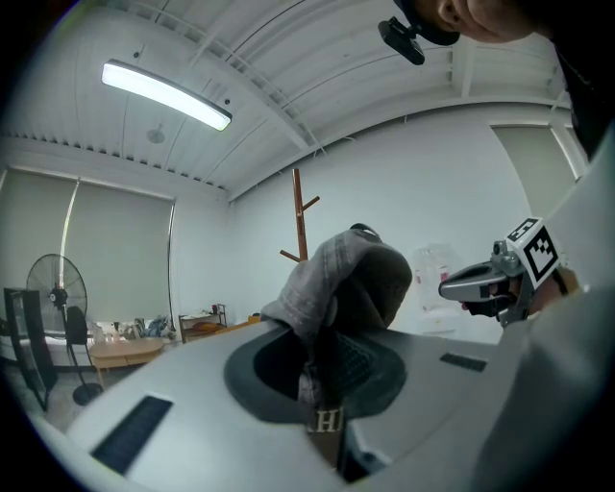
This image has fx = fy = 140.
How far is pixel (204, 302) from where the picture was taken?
6.2 feet

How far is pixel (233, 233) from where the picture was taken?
8.2 feet

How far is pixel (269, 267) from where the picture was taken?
6.4 feet

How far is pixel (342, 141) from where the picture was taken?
5.1 feet

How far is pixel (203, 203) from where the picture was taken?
7.1 feet

